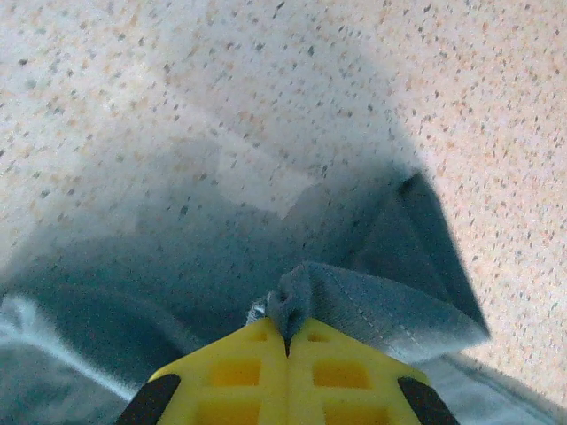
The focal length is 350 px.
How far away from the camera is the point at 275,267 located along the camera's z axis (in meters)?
0.189

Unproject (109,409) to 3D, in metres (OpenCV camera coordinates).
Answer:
(-0.091, 0.103, 0.178)

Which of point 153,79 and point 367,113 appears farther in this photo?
point 367,113

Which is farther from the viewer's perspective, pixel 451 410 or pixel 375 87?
pixel 451 410

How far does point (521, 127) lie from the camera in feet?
0.723

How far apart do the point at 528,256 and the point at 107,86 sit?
0.911 ft

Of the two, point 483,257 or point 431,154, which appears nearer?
point 431,154

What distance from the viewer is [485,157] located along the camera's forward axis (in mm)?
216

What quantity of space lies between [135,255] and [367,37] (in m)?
0.166

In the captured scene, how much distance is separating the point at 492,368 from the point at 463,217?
0.116 meters

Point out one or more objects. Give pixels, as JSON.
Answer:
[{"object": "t-shirt", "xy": [380, 301]}]

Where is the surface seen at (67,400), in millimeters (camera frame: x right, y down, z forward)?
(-109, 95, 172)

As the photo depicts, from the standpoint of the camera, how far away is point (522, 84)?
0.709 ft

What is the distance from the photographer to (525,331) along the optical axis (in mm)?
246

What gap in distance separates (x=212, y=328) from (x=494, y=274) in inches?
7.41

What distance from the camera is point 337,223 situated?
0.641 feet

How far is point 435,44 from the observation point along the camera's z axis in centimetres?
19.7

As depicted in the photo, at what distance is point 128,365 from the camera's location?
0.162 metres
